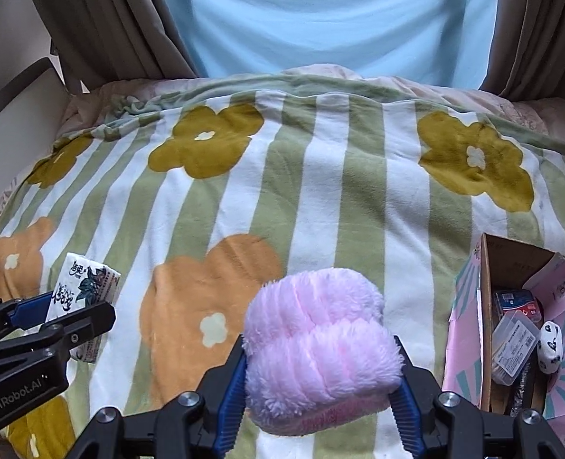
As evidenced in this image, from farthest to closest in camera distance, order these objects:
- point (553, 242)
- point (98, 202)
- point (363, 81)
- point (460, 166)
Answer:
point (363, 81) > point (98, 202) > point (460, 166) > point (553, 242)

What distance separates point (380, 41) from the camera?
80.4cm

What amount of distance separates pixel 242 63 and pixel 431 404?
3.771 ft

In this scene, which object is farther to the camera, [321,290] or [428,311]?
[428,311]

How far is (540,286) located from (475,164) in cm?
25.8

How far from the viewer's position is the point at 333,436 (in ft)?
0.89

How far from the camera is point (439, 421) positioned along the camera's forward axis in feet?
0.19

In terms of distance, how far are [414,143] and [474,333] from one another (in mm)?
397

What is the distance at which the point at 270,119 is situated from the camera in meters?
0.62

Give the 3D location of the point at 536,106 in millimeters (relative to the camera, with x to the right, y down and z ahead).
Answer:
(727, -412, 562)

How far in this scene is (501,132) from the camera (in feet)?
1.67

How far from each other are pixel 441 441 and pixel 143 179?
628 millimetres

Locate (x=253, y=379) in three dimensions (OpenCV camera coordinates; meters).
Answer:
(-0.011, 0.049, 0.086)

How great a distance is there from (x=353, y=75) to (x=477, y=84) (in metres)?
0.52

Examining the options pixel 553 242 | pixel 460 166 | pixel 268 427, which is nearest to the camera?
pixel 268 427

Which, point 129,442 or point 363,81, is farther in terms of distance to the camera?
point 363,81

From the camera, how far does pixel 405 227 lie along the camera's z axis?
0.42 meters

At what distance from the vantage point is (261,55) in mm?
935

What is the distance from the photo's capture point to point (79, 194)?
0.59m

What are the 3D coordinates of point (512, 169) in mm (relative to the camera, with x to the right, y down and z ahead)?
(434, -135, 426)

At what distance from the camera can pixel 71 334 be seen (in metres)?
0.12

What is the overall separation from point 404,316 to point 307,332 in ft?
1.02

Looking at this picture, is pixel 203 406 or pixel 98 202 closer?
pixel 203 406
